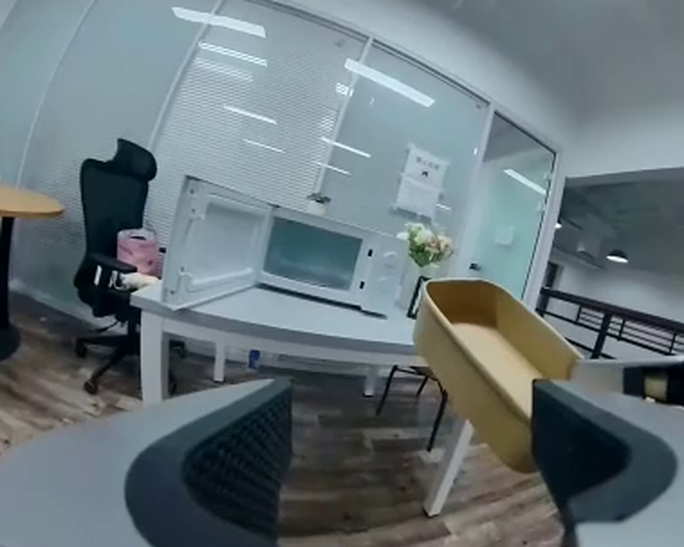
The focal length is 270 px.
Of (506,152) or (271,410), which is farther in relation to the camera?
(506,152)

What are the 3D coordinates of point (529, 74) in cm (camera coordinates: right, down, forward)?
(164.9, -188.3, 175.4)

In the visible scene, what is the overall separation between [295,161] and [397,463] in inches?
69.34

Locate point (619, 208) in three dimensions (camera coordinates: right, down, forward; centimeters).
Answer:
(442.2, -102.2, 287.3)

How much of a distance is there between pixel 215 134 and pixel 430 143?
144.3 cm

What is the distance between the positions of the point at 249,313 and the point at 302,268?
270mm

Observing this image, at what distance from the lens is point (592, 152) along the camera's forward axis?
173.9 centimetres

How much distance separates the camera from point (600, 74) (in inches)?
62.93

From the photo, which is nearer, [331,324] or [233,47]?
[331,324]

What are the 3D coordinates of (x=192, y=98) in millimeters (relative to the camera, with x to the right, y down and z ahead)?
(-989, -1047, 1491)

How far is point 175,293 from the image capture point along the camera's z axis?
1.629ft

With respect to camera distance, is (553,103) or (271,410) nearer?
(271,410)

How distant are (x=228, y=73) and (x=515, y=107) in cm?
226.0

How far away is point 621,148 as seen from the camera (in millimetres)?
1445

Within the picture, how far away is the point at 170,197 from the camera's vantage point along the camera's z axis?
1.587 meters

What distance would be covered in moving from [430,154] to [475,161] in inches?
15.99

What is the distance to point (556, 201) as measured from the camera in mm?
2026

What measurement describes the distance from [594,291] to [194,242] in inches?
249.17

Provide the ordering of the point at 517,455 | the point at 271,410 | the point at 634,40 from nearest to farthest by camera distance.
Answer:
the point at 271,410 → the point at 517,455 → the point at 634,40

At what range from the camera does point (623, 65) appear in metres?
1.314

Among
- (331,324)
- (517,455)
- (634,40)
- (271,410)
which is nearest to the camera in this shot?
(271,410)

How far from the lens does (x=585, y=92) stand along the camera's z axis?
5.909ft

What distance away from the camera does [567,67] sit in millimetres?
1783
